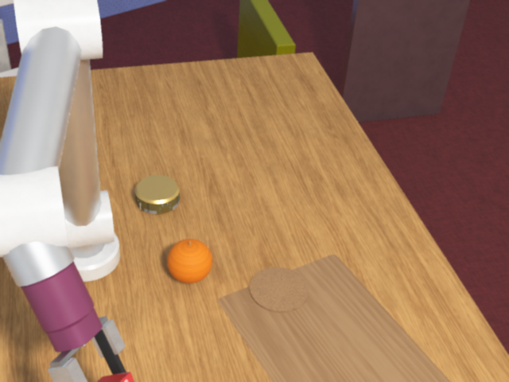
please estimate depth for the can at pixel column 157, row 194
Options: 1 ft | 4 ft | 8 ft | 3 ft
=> 4 ft
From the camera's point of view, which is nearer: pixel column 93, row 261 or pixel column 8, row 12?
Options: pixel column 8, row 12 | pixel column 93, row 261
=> pixel column 93, row 261
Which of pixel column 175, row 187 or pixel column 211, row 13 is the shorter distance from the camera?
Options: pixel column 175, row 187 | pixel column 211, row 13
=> pixel column 175, row 187
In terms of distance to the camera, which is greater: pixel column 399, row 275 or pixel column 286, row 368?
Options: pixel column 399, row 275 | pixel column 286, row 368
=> pixel column 399, row 275
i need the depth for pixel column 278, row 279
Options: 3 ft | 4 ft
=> 4 ft
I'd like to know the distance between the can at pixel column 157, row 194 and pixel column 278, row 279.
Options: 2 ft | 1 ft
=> 1 ft
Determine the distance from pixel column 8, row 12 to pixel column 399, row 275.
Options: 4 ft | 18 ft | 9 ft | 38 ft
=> 9 ft
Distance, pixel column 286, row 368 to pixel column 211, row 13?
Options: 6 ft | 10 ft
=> 10 ft
